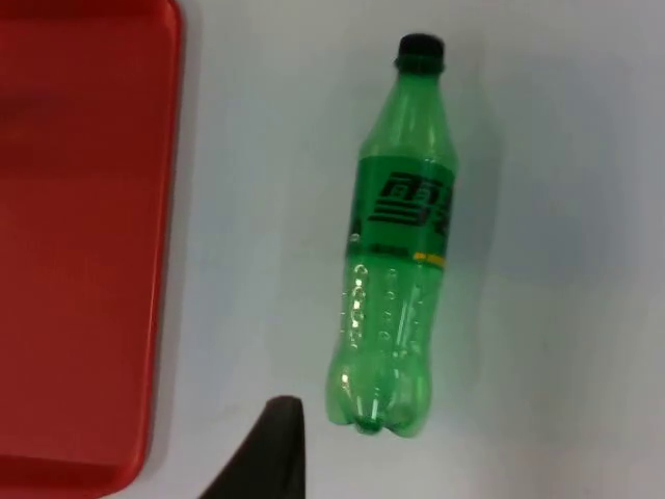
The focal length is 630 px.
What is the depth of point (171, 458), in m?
0.42
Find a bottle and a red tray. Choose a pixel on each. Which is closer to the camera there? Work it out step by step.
Bottle: pixel (379, 374), depth ≈ 35.0 cm
Red tray: pixel (88, 67), depth ≈ 45.7 cm
Compare the depths: 35.0 < 45.7
Answer: bottle
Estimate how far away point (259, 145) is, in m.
0.43
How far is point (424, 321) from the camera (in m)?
0.36
